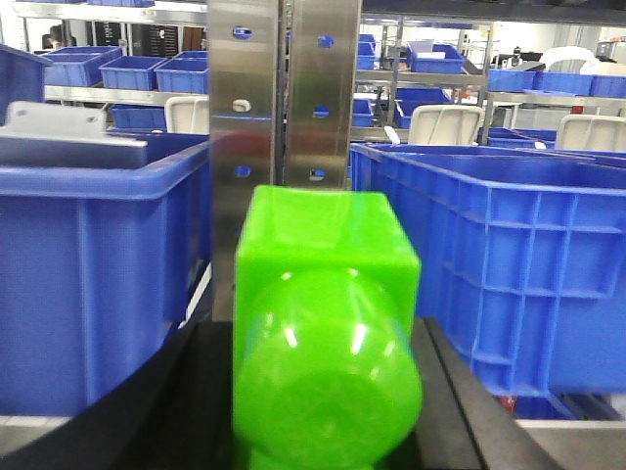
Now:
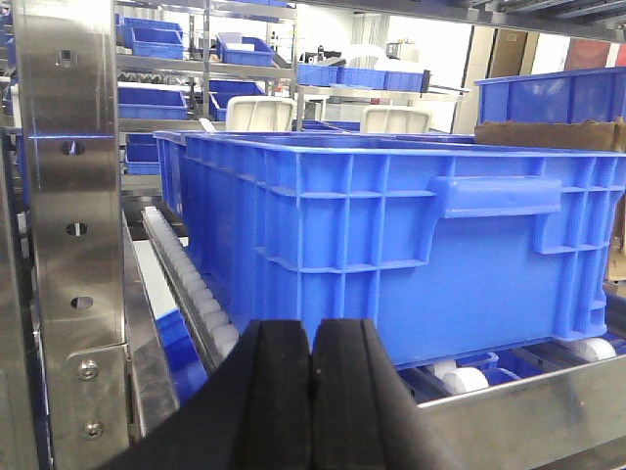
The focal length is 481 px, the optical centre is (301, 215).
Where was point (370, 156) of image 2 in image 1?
[558, 193]
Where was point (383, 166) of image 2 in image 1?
[571, 204]
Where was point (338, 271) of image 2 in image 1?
[519, 293]
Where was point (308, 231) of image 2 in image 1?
[493, 254]
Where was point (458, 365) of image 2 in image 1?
out of view
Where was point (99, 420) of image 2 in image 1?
hidden
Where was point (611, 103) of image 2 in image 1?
out of view
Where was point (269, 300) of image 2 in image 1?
[451, 308]
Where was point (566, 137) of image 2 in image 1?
out of view
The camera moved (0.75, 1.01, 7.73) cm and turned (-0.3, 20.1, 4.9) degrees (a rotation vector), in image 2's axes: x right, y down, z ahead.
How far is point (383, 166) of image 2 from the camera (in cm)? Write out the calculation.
In image 1: (571, 204)
Lens distortion: small
Without the rotation = (571, 204) rotated by (0.3, -20.1, -4.9) degrees = (377, 189)
Shift in y = 189 - 166 = 23 px
Pixels from centre = 189 - 215 = -26 px
Depth = (focal length · move down - pixels from centre · move ahead) / shift = (481 · 1.01 - (-26) · 7.73) / 23 = (485.81 - (-200.98)) / 23 = 686.79 / 23 = 29.9 cm
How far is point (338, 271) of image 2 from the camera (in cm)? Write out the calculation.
In image 1: (519, 293)
Lens distortion: small
Without the rotation = (519, 293) rotated by (0.3, -20.1, -4.9) degrees = (342, 273)
Shift in x = 342 - 338 = 4 px, too small to triangulate
Estimated depth ≈ 31.2 cm
